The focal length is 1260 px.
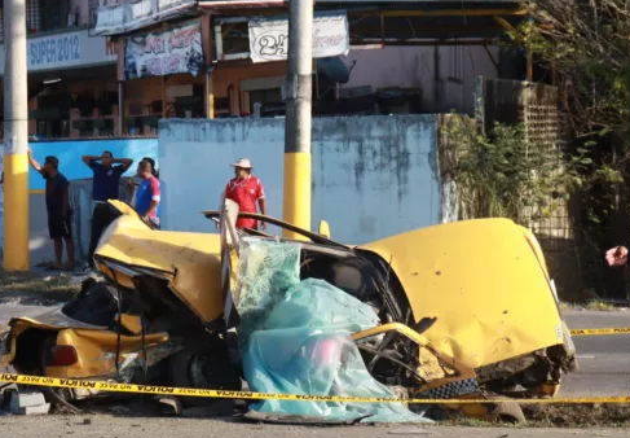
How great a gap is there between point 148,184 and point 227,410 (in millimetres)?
8334

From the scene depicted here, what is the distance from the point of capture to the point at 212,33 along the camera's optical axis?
69.9 ft

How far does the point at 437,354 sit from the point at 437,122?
823 centimetres

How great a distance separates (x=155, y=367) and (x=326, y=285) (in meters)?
1.34

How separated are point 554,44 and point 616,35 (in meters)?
1.59

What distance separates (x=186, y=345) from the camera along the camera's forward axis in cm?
892

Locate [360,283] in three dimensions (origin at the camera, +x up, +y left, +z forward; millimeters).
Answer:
(-462, -326, 9085)

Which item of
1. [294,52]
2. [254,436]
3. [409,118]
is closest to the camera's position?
[254,436]

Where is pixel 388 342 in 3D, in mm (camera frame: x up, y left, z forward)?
(-851, -508, 8667)

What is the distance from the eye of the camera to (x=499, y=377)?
349 inches

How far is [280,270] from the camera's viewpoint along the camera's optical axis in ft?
28.9

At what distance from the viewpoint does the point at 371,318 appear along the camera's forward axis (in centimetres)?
877

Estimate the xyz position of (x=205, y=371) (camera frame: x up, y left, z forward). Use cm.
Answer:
(-108, 78, 892)

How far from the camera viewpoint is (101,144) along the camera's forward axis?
2110 centimetres

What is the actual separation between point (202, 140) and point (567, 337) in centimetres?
1054

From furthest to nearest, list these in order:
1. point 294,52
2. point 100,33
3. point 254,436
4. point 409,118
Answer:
point 100,33, point 409,118, point 294,52, point 254,436

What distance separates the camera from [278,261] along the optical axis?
348 inches

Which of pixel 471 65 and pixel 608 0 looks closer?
pixel 608 0

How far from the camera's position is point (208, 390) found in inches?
338

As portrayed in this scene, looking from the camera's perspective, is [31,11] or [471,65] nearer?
[471,65]

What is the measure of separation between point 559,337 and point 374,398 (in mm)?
1391

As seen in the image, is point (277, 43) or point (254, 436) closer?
point (254, 436)

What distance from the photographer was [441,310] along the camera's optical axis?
29.3 ft
